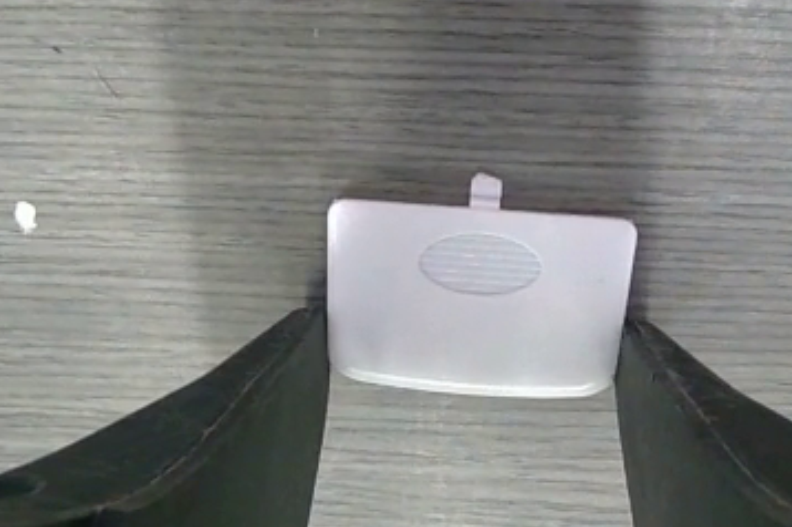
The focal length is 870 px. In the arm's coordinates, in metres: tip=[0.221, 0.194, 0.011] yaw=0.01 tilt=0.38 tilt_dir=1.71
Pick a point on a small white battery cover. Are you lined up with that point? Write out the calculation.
Small white battery cover: at (478, 295)
Going straight down, the gripper lands at: (469, 336)
Gap right in the image ≈ 0.002 m
Gap up in the image ≈ 0.011 m
Image right, in the arm's axes = (cos(yaw), sin(yaw)) = (cos(0.01), sin(0.01)) = (1.000, 0.010)
Image up, in the arm's axes = (-sin(yaw), cos(yaw)) = (-0.010, 1.000)
Move = gap right · image right + gap up · image up = 0.002 · (1.000, 0.010) + 0.011 · (-0.010, 1.000) = (0.002, 0.011) m
Goal = tip + move = (0.221, 0.194) + (0.002, 0.011) = (0.223, 0.205) m
Length of the move = √(0.002² + 0.011²) = 0.011 m
Lined up (within 0.02 m)? 0.011 < 0.02, so yes
